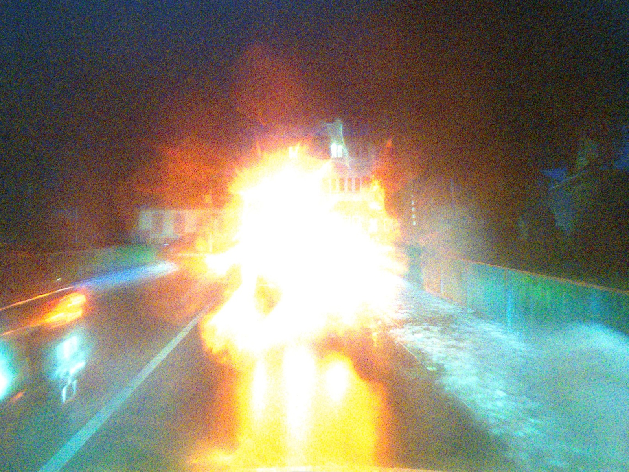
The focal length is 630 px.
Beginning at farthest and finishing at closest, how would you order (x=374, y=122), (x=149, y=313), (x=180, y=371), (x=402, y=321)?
(x=374, y=122) → (x=149, y=313) → (x=402, y=321) → (x=180, y=371)

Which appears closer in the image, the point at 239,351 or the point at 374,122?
the point at 239,351

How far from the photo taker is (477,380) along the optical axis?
6.65 m

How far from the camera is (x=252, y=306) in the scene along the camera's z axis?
10660 millimetres

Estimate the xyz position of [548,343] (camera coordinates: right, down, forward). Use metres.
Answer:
(3.05, 1.34, 8.35)

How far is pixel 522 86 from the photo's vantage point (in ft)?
66.5

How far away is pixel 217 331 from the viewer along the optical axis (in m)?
10.1

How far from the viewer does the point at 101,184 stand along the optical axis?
7678 cm

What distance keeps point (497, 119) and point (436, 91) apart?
232 centimetres

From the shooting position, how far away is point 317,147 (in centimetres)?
6132

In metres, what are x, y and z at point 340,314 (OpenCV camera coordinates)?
(0.43, 1.24, 10.54)

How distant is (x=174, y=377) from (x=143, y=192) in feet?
242

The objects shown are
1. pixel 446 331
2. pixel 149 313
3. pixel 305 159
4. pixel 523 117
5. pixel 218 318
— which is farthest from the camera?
pixel 305 159

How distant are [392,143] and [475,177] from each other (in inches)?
167

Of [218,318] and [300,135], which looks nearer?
[218,318]

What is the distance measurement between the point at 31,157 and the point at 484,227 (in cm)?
2350

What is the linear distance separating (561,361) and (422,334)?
7.61 feet

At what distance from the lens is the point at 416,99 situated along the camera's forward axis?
83.6 feet

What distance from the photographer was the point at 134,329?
397 inches

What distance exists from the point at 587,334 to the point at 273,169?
183 feet

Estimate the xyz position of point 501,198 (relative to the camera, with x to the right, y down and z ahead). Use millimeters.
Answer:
(5738, -1082, 19623)

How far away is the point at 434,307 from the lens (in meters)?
12.5
